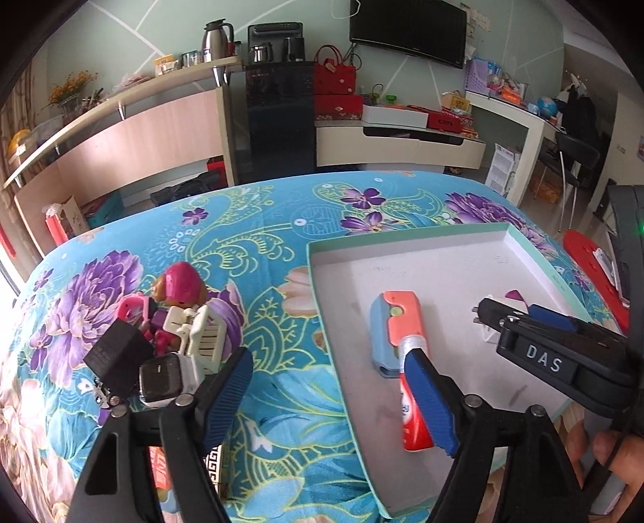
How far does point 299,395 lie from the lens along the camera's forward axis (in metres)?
0.162

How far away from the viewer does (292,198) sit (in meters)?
0.337

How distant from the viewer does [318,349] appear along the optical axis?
7.45 inches

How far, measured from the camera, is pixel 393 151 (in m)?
1.263

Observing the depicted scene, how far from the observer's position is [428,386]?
0.267ft

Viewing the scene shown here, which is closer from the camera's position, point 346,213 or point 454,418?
point 454,418

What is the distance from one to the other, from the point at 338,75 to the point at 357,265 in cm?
139.5

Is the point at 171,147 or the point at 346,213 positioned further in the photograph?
the point at 171,147

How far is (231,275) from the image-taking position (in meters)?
0.243

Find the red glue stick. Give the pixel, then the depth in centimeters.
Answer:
(415, 419), 12.2 centimeters

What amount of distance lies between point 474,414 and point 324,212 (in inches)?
11.55

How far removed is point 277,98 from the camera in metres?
0.883

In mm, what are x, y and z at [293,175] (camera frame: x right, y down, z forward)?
(-176, -572, 1204)

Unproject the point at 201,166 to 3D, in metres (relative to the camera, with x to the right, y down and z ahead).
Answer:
(-0.762, -0.717, 1.245)

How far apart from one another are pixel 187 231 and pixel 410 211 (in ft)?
1.018

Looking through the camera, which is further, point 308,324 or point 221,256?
point 221,256

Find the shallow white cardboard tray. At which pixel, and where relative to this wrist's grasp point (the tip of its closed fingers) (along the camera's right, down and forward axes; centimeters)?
(523, 258), offset (27.0, -7.0, 12.8)

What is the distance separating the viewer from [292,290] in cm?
23.0

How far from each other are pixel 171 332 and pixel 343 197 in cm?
28.5
